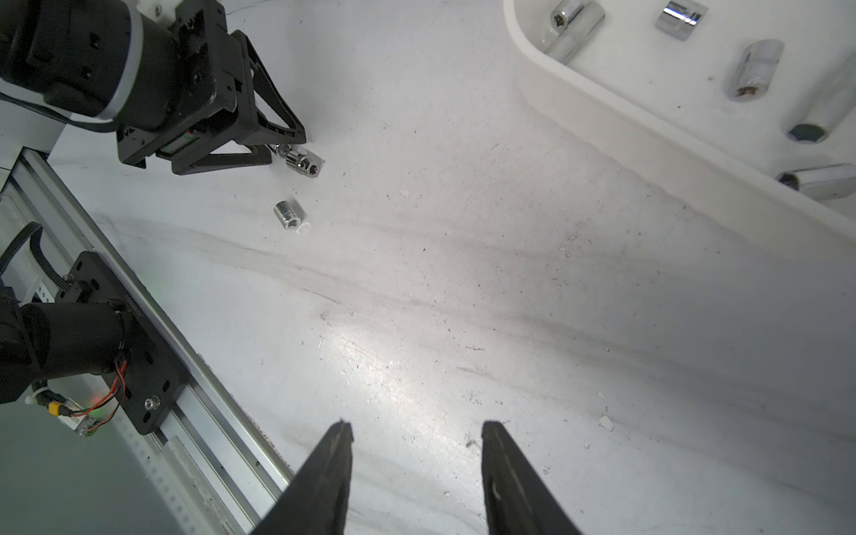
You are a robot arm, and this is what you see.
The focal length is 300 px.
The distance from the fingertips to the metal rail is 27cm.
According to the wrist camera, the socket sits relative to the claw's center line at 1cm up.
Compared with the fingertips, the socket sits off to the side by 11cm left.
The forward offset of the socket from the gripper's fingertips along the tool axis is 19cm.
